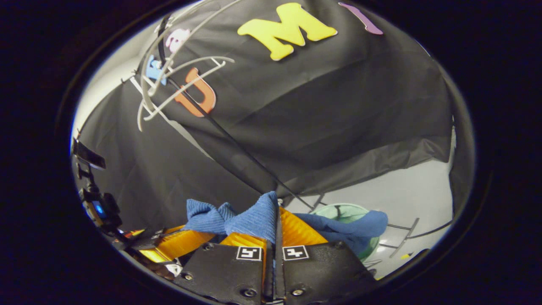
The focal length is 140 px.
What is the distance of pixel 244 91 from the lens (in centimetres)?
61.0

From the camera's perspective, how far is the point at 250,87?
0.588 meters

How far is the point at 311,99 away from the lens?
57.4 centimetres

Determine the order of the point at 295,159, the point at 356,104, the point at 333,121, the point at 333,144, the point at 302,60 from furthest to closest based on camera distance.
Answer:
the point at 295,159 → the point at 333,144 → the point at 333,121 → the point at 356,104 → the point at 302,60

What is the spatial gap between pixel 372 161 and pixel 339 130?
1.354ft

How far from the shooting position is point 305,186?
3.537ft

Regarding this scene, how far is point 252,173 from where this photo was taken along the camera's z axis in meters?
1.083

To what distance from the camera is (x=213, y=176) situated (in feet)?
2.886

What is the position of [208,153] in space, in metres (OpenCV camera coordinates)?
(-0.506, -0.016, 1.009)

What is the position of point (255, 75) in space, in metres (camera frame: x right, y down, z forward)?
(-0.079, -0.429, 0.535)

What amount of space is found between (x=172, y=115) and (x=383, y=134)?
1399 mm

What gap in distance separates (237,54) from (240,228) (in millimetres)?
723

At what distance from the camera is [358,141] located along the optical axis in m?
0.683

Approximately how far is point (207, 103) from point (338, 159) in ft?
3.011

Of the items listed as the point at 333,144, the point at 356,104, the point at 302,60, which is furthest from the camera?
the point at 333,144

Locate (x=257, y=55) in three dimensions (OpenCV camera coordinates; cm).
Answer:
(-6.7, -52.2, 45.5)

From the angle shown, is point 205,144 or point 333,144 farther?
point 205,144

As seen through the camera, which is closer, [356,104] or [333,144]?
[356,104]

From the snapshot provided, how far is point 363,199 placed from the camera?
0.792m

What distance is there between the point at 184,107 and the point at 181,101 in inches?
2.21

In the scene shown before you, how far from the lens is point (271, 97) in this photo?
1.998 ft

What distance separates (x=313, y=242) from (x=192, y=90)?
2.944ft
